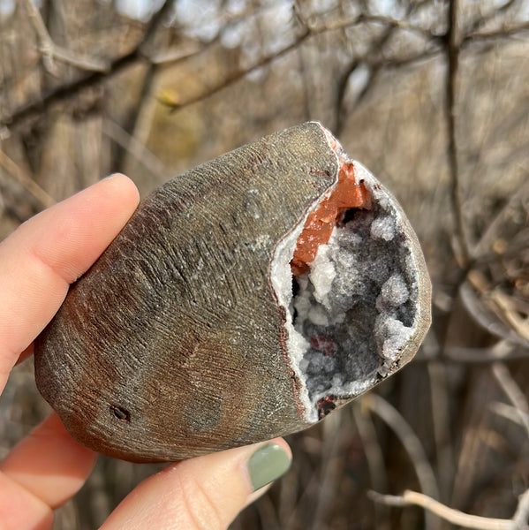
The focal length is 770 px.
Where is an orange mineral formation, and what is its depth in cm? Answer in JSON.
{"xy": [328, 217], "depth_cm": 16.7}
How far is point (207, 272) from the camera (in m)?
0.157
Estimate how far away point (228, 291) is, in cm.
15.7
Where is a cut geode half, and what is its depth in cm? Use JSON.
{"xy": [237, 305], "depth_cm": 15.8}
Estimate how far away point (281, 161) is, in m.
0.162
